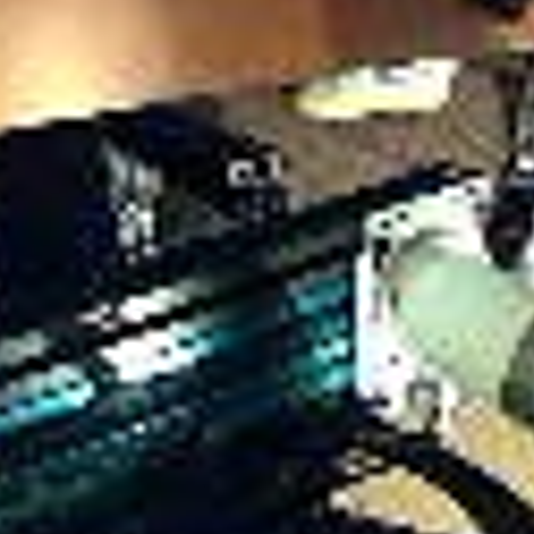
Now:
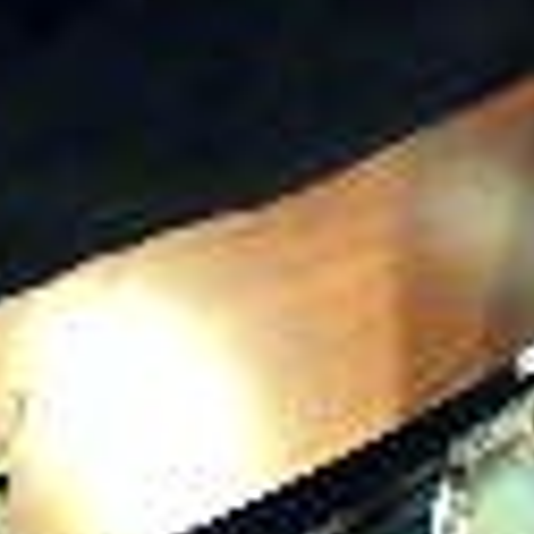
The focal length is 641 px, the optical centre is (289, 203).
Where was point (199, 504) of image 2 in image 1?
[28, 98]
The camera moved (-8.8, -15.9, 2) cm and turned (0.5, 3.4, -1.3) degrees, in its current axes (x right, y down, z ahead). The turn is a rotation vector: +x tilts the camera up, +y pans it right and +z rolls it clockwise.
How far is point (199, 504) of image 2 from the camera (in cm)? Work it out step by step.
Match in image 1: (28, 98)
Lens distortion: too large to triangulate
Depth ~ 22.9 cm
